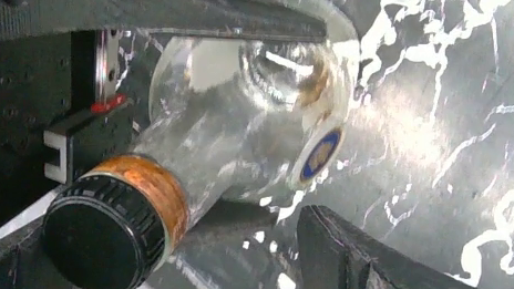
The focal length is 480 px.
- what depth is the black cap at
Use centimetres.
- approximately 11.8 cm
- For alignment with the black cap, would you move the gripper left or right?
- left
- Would you say the brown label seen at <135, 169> is left or right of the gripper?
- left
